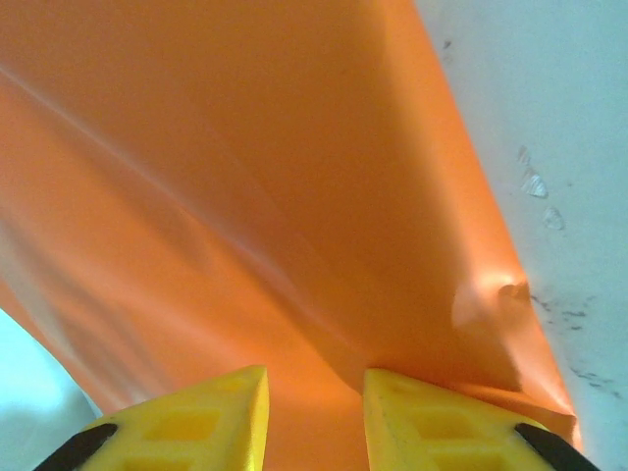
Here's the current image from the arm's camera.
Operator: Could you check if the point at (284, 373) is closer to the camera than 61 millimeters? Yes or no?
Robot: no
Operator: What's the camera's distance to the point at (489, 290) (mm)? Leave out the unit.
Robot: 64
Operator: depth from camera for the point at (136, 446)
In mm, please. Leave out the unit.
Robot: 59
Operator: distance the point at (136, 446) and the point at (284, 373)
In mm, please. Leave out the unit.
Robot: 55
